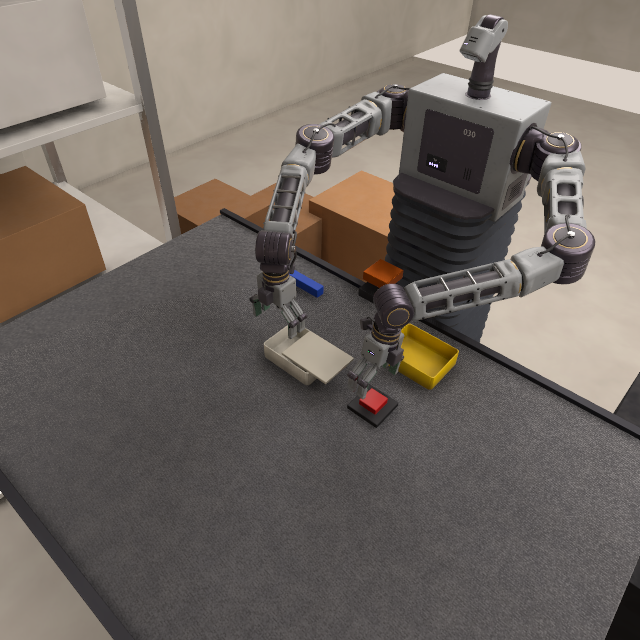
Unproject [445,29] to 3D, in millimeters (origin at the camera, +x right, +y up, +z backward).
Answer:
(1521, 3520, -6373)

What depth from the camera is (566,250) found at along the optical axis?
1099 millimetres

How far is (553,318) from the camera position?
2803mm

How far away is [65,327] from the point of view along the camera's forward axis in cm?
147.9

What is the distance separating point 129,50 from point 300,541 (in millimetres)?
1444

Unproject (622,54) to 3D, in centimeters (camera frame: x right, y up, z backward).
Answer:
(334.2, 293.3, -581.0)

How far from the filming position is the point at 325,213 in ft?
9.509

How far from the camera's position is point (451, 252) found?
5.116 feet

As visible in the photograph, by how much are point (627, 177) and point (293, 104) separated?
115.08 inches

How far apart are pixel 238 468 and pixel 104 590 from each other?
0.335m

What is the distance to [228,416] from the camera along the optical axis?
126.1cm

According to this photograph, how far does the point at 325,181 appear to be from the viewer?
3.875 metres

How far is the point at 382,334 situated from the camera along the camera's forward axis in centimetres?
113.9

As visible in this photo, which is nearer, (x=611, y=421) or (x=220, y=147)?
(x=611, y=421)

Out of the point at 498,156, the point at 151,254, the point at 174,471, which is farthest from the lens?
the point at 151,254

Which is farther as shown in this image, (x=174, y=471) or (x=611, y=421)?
(x=611, y=421)

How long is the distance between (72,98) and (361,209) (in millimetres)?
1624

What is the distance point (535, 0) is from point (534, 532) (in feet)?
22.442

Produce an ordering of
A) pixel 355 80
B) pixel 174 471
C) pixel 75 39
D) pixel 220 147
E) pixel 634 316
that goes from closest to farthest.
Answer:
pixel 174 471
pixel 75 39
pixel 634 316
pixel 220 147
pixel 355 80

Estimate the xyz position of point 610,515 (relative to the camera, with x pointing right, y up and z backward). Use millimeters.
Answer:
(602, -405, -1089)

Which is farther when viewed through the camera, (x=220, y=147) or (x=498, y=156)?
(x=220, y=147)

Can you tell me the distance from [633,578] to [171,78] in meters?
4.029

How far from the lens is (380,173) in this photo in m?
3.979
